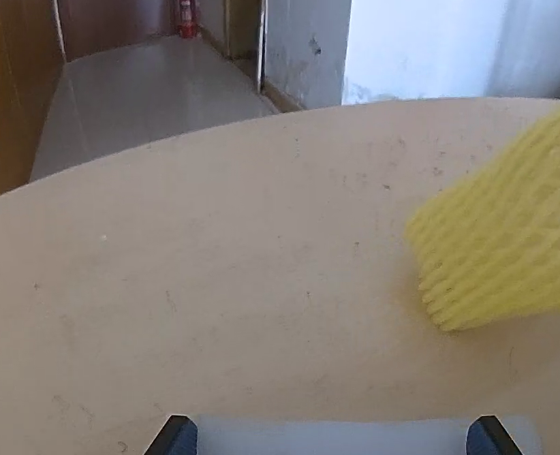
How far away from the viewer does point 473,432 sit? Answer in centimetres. about 9.1 centimetres
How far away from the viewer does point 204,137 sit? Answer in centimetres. about 25.3 centimetres
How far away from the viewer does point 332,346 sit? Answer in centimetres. about 13.7 centimetres
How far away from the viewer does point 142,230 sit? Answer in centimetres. about 18.7 centimetres
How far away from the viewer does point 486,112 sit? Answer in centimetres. about 29.9 centimetres
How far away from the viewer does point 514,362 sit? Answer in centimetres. about 12.9 centimetres
